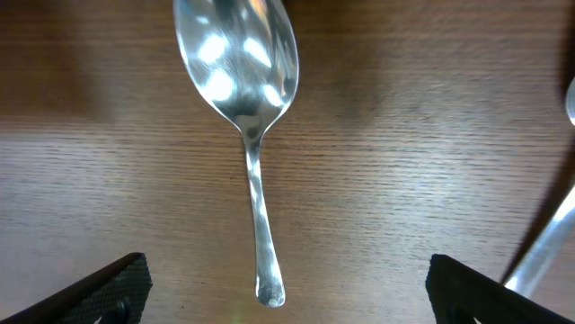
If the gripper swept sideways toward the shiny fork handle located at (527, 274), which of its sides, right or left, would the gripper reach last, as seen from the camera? right
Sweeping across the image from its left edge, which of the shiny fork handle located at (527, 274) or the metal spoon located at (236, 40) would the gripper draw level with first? the metal spoon
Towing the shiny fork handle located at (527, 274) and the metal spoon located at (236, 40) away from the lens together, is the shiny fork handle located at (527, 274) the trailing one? no
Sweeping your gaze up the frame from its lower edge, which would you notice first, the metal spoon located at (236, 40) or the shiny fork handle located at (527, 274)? the shiny fork handle
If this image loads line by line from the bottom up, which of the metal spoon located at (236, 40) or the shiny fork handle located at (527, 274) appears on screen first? the shiny fork handle
